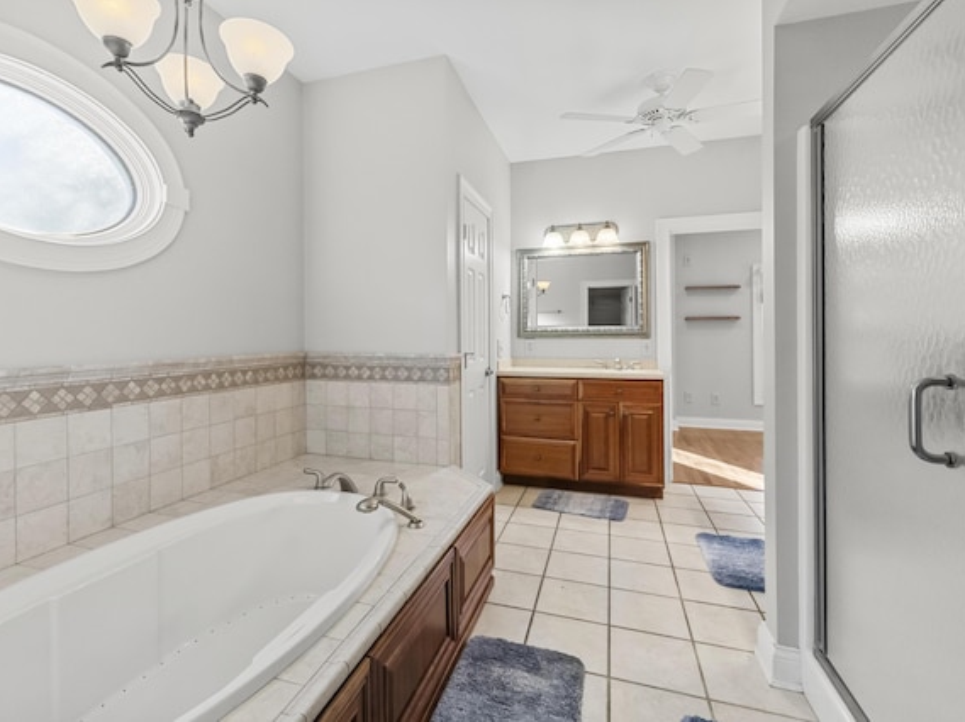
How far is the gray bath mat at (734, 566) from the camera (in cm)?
244.1
